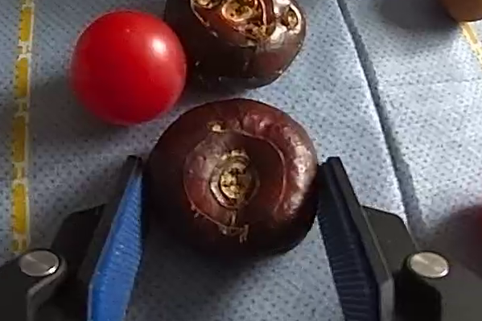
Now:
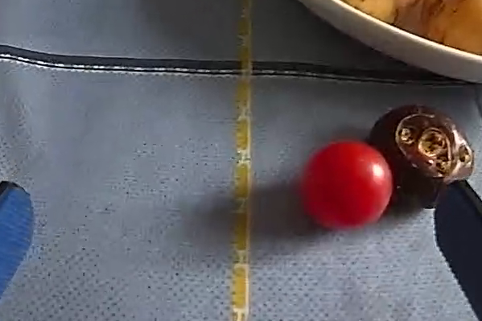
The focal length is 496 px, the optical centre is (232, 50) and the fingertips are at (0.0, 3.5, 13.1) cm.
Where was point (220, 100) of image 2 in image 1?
out of view
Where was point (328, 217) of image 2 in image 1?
[106, 110]
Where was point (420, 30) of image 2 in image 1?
out of view
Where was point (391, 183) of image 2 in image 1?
[184, 60]
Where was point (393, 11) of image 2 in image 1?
out of view
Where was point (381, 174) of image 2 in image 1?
[164, 49]
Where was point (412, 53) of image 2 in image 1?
out of view
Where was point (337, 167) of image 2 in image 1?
[107, 45]
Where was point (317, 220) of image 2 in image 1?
[99, 116]
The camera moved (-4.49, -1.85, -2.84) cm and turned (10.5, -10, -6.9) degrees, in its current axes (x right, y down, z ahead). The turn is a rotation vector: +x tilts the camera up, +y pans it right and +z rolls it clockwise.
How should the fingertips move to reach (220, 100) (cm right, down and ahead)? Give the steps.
Same point in image 1: out of view, so can't triangulate
Depth ≈ 20.3 cm
Right of the camera = (x − centre x) × depth ÷ focal length = (220 − 232) × 20.3 ÷ 496 = -0.5 cm
Down from the camera = (y − centre y) × depth ÷ focal length = (100 − 50) × 20.3 ÷ 496 = 2.0 cm
From the fingertips = (right, down, depth) − fingertips = (-0.5, 2.0, 20.3) − (0.0, 3.5, 13.1) = (-0.5, -1.5, 7.2) cm
Between the fingers? no
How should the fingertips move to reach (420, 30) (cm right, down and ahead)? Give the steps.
Same point in image 1: out of view, so can't triangulate
Depth ≈ 21.5 cm
Right of the camera ≈ 8.6 cm
Down from the camera ≈ -0.9 cm
From the fingertips = (right, down, depth) − fingertips = (8.6, -0.9, 21.5) − (0.0, 3.5, 13.1) = (8.6, -4.4, 8.4) cm
Between the fingers? no
